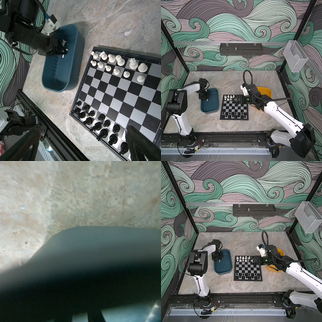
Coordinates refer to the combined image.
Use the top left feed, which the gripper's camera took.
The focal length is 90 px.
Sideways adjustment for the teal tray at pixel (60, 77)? 3.9 inches to the left
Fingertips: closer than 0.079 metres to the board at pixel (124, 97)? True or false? false
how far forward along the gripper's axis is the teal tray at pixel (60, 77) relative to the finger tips about 12.4 inches
